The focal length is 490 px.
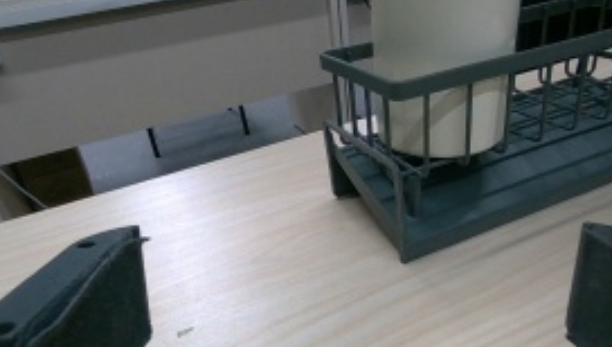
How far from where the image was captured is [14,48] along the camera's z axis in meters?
1.300

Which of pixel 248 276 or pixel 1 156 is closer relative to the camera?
pixel 248 276

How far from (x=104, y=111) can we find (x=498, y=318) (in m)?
1.418

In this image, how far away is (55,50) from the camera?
1338mm

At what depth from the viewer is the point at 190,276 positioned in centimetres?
29.5

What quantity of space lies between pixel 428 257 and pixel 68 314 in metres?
0.239

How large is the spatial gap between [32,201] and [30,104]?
0.431 meters

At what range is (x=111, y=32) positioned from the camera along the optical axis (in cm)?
137.0

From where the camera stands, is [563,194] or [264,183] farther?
[264,183]

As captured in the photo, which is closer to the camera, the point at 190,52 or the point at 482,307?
the point at 482,307

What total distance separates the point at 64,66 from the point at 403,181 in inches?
51.88

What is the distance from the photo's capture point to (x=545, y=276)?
9.96 inches

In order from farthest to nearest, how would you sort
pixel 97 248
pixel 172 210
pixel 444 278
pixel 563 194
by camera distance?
pixel 172 210
pixel 563 194
pixel 444 278
pixel 97 248

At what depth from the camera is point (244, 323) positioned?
25.0cm

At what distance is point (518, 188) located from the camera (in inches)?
11.89

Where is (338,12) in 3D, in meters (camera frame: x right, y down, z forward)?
(0.106, -0.510, 1.597)

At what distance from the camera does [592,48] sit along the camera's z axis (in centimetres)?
26.8

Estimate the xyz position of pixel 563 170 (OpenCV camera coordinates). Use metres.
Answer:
(0.168, -0.002, 0.314)

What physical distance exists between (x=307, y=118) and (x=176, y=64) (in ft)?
2.362

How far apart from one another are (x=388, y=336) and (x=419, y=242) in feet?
0.213

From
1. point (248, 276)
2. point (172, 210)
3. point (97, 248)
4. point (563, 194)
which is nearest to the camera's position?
point (97, 248)

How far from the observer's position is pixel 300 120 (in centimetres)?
216.3

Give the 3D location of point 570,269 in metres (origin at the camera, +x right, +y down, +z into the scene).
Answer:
(0.143, 0.052, 0.255)
